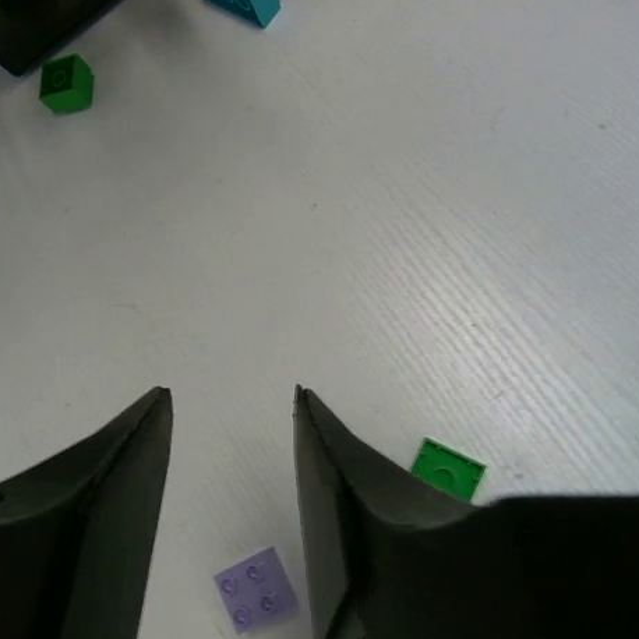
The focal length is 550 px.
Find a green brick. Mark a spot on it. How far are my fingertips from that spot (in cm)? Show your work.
Where the fingertips would meet: pixel (232, 401), depth ≈ 14.9 cm
Green brick: pixel (448, 469), depth ≈ 26.9 cm
Ahead = object depth − fingertip depth = 26.9 − 14.9 = 12.0 cm
Right of the fingertips ≈ 10.1 cm
Down from the fingertips ≈ 4.7 cm
Total distance = √(ahead² + right² + down²) = √(12.0² + 10.1² + 4.7²) = 16.4 cm
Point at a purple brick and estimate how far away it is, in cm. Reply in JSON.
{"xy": [256, 590], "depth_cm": 27.9}
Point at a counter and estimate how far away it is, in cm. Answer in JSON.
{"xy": [367, 207], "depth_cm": 32.3}
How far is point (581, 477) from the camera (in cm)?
25.8
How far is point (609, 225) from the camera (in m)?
0.277
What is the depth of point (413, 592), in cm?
4.9
